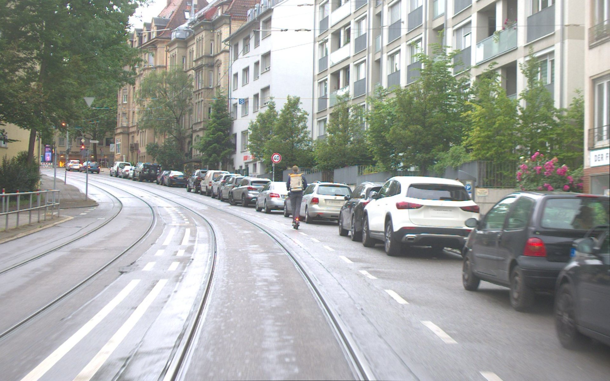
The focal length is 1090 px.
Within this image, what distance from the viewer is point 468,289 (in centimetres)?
1496

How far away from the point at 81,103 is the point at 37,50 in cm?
672

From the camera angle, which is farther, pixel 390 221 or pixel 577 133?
pixel 577 133

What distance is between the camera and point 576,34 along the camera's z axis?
37342mm

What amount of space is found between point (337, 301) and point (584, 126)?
24859 mm

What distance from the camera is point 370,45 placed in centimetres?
6873

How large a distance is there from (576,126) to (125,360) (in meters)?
29.8

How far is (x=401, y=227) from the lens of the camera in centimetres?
2124

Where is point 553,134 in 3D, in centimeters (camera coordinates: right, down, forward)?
(832, -173, 3614)

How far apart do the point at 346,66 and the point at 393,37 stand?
1119cm

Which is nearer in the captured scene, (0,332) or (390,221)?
(0,332)

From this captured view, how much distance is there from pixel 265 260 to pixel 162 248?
3.49 m

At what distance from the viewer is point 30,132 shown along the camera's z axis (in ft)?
213

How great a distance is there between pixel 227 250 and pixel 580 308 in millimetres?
11939

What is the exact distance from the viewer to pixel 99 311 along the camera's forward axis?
1192cm

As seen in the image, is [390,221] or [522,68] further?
[522,68]

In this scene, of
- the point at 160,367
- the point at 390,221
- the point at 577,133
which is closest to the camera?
the point at 160,367

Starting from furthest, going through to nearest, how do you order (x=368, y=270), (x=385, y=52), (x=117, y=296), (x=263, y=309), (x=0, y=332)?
(x=385, y=52)
(x=368, y=270)
(x=117, y=296)
(x=263, y=309)
(x=0, y=332)

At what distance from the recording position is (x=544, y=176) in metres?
30.3

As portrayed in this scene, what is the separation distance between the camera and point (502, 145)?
1436 inches

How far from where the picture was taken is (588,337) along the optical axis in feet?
32.0

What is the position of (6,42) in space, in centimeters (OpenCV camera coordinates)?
(-1401, -680, 5147)

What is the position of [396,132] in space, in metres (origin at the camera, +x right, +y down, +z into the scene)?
(3.63, -2.08, 42.33)
